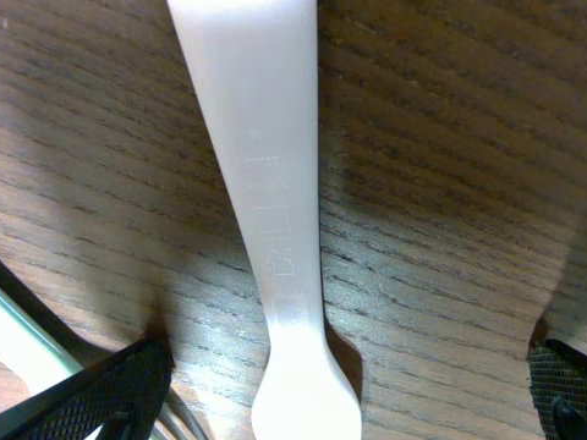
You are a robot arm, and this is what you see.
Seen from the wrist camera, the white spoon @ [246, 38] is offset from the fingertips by 1.4 cm left.
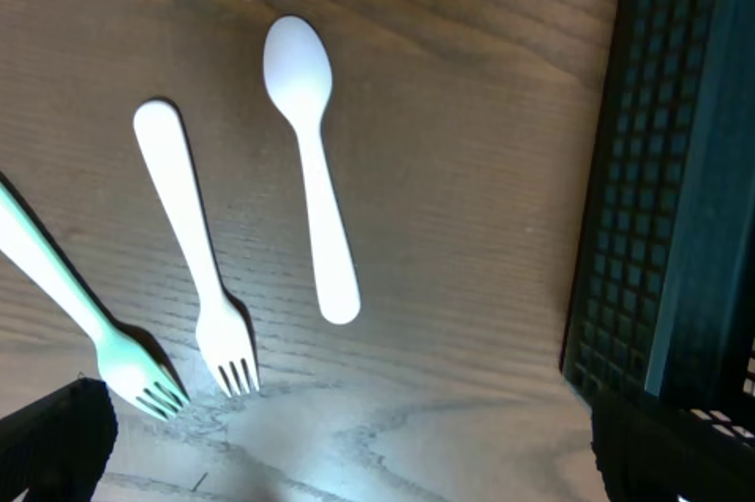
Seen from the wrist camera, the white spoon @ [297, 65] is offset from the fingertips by 2.4 cm left.
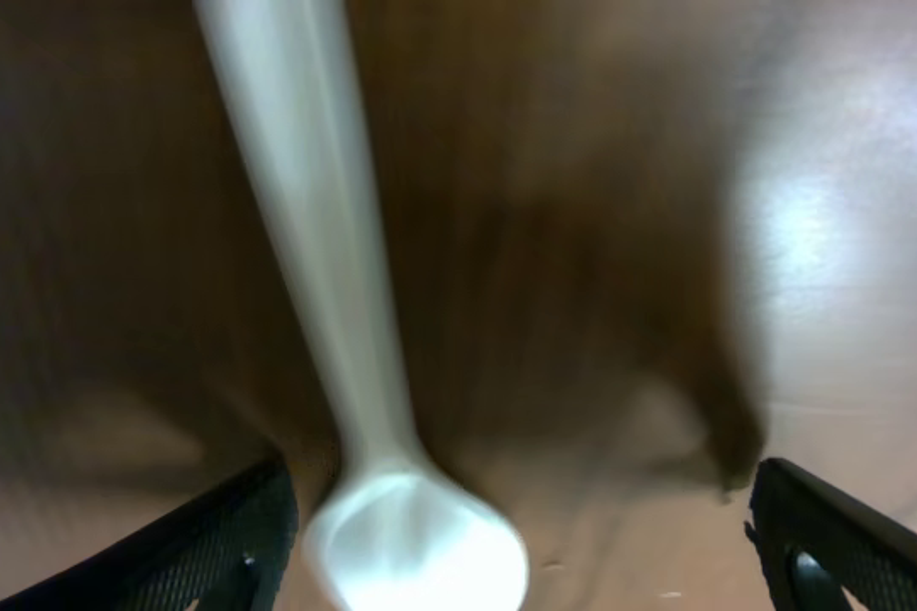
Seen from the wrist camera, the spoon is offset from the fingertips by 1.9 cm left.
